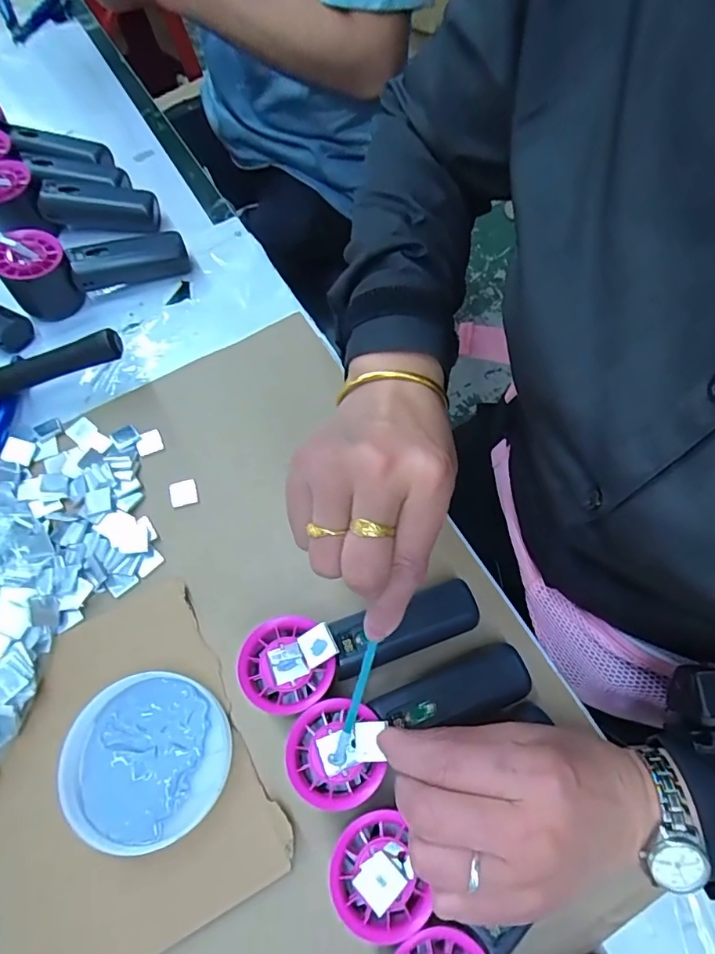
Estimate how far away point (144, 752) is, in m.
0.319
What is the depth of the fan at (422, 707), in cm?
30.7
